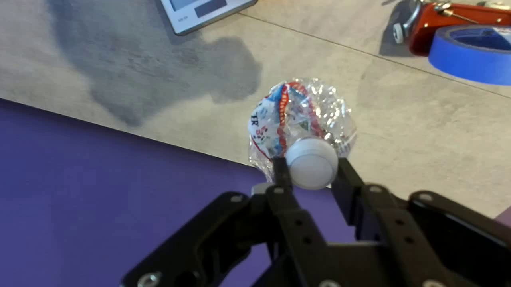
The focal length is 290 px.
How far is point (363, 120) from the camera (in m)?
0.396
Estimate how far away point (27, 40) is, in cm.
39.4
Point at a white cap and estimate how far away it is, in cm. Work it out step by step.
Position in the image: (311, 156)
Edges: (306, 138), (320, 188)
Apparent size = sqrt((320 - 306)**2 + (188 - 138)**2) = 52 px
Physical size ~ 2.9 cm
Depth = focal length * physical size / apparent size = 290 * 2.9 / 52 = 16.2 cm
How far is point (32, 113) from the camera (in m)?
0.479
